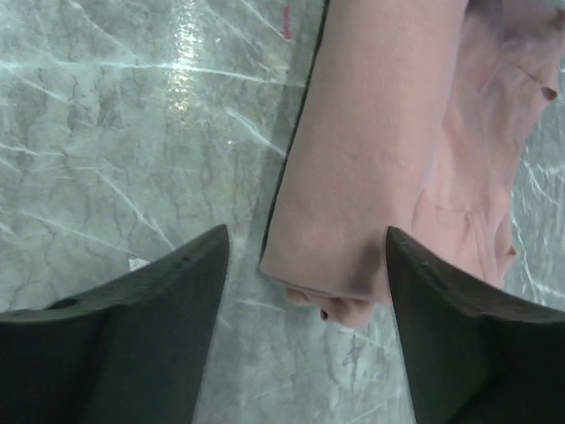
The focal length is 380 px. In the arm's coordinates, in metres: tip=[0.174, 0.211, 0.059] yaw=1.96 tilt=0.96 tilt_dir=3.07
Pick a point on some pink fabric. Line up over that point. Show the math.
Pink fabric: at (431, 88)
Spot straight below the gripper: (270, 225)
Error right in the picture ≈ 0.066 m
Error up in the picture ≈ 0.063 m
Picture right, in the arm's axes = (cos(yaw), sin(yaw)) = (cos(1.96), sin(1.96)) = (-0.379, 0.925)
Picture up, in the arm's axes = (-sin(yaw), cos(yaw)) = (-0.925, -0.379)
Move = error right · picture right + error up · picture up = 0.066 · (-0.379, 0.925) + 0.063 · (-0.925, -0.379) = (-0.083, 0.037) m
Target = tip + move = (0.174, 0.211) + (-0.083, 0.037) = (0.091, 0.248) m
Distance to move = √((-0.083)² + 0.037²) = 0.091 m
Lined up before moving (within 0.02 m)? 0.091 ≥ 0.02, so no
